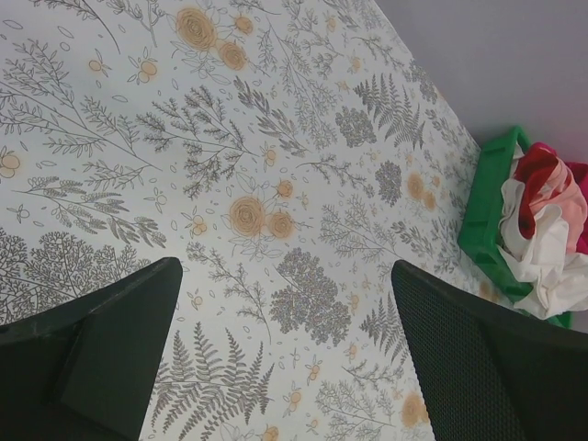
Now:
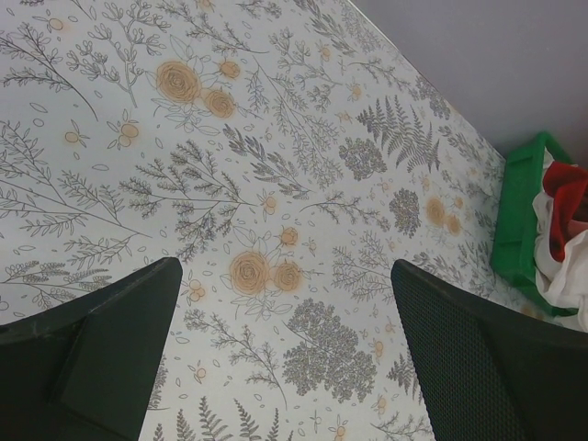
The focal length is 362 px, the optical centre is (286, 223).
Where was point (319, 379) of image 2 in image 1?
[300, 321]
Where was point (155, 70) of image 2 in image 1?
[176, 14]
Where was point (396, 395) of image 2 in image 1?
[366, 345]
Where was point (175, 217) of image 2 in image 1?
[185, 155]
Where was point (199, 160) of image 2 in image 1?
[210, 106]
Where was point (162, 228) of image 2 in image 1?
[172, 163]
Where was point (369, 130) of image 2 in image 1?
[364, 103]
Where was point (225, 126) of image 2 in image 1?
[236, 78]
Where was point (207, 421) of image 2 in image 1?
[200, 344]
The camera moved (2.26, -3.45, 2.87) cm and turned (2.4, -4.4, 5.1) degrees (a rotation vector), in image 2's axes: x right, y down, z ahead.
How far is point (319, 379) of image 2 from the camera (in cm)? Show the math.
Same point in image 1: (300, 321)
Lens distortion: small
With the camera's turn undone = (300, 321) rotated by (-2.4, 4.4, -5.1) degrees = (338, 335)
Parallax in y = 335 - 379 = -44 px
Pixels from centre = 335 - 223 = 112 px
Depth = (focal length * move down - pixels from centre * move ahead) / parallax = (362 * (-3.45) - 112 * 2.87) / (-44) = (-1248.9 - 321.44) / (-44) = -1570.34 / (-44) = 35.7 cm
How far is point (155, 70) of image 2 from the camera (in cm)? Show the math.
Same point in image 1: (176, 14)
Lens distortion: small
With the camera's turn undone = (176, 14) rotated by (-2.4, 4.4, -5.1) degrees = (191, 47)
Parallax in x = 191 - 155 = 36 px
Pixels from centre = 191 - 286 = -95 px
Depth = (focal length * move right - pixels from centre * move ahead) / parallax = (362 * 2.26 - (-95) * 2.87) / 36 = (818.12 - (-272.65)) / 36 = 1090.77 / 36 = 30.3 cm
